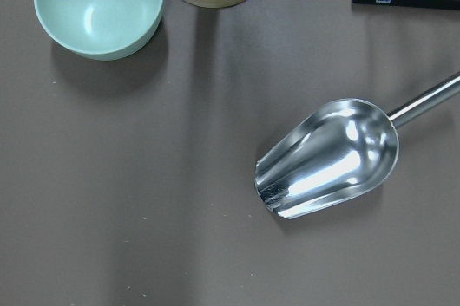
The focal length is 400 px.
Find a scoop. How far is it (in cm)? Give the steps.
Location: (338, 155)
Edges: (341, 99), (393, 167)
Span in the image = sqrt((393 - 341)^2 + (167 - 99)^2) = 86 px
Physical span ≈ 8.8 cm
Distance from the camera = focal length * physical span / span in the image = 400 * 8.8 / 86 = 40.9 cm
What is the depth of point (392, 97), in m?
0.446
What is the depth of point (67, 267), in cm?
44.1
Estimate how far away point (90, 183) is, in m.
0.449
